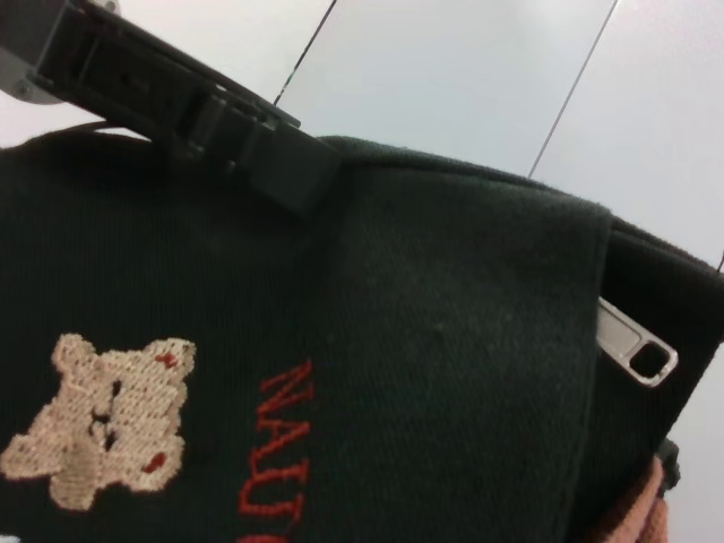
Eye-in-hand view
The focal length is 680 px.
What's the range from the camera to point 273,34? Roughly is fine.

85 centimetres.

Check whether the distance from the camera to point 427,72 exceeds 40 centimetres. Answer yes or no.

Yes.

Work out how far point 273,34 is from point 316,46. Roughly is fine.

6 centimetres.

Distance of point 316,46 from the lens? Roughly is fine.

83 centimetres.

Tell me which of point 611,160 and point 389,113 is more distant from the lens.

Point 389,113.

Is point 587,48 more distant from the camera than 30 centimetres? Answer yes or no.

Yes.

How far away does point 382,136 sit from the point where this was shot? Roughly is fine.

74 centimetres.

